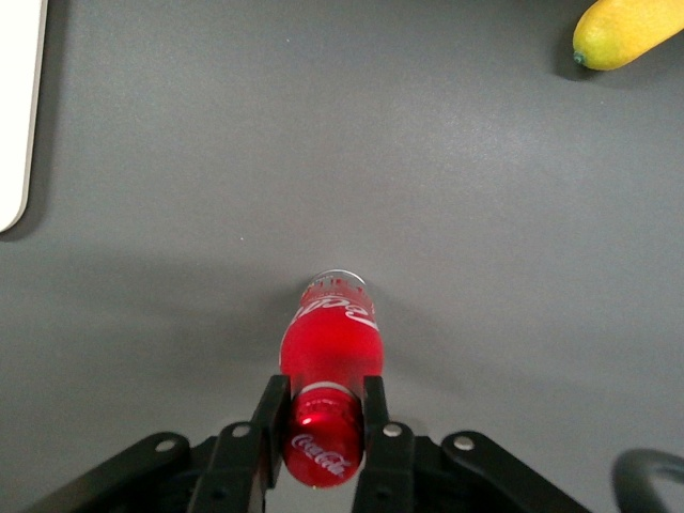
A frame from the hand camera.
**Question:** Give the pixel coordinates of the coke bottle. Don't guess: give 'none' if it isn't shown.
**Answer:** (329, 339)

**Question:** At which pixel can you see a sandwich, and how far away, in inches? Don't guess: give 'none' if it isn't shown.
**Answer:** none

